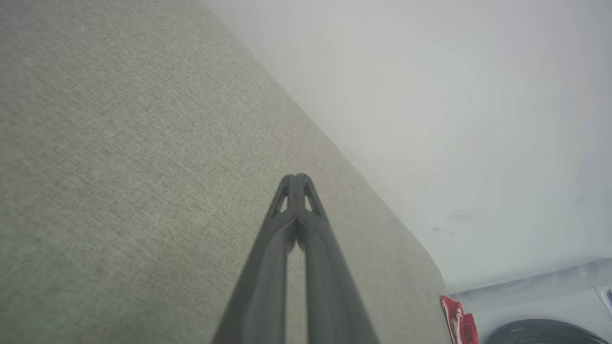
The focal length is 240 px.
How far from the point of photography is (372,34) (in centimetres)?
51.2

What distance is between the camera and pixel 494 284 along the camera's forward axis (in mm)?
1016

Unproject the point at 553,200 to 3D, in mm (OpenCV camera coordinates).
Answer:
(787, 115, 707)

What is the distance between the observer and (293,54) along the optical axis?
0.555 meters

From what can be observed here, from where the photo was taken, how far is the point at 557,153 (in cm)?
61.5

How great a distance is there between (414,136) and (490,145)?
21.1cm

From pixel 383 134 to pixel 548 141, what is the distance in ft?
1.454

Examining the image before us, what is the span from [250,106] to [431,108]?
1.627 ft

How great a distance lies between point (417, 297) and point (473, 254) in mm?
719

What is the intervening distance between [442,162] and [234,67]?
2.076 feet

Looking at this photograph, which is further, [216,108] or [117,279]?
[216,108]

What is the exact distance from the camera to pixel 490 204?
2.468 feet

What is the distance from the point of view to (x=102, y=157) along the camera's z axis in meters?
0.145

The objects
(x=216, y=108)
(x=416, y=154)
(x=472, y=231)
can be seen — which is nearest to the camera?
(x=216, y=108)

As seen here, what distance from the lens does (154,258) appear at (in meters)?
0.145

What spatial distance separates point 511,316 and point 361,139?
102.9cm

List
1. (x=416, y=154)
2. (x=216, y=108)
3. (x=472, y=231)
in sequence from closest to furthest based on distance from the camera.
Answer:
(x=216, y=108) < (x=416, y=154) < (x=472, y=231)

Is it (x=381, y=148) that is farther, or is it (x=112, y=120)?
(x=381, y=148)

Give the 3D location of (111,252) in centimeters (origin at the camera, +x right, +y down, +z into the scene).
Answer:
(-11.3, 5.1, 13.1)

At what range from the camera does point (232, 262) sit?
0.594ft

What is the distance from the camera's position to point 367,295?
0.934 feet

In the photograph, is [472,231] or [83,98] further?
[472,231]

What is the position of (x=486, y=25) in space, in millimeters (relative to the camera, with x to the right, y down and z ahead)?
(380, -296, 473)
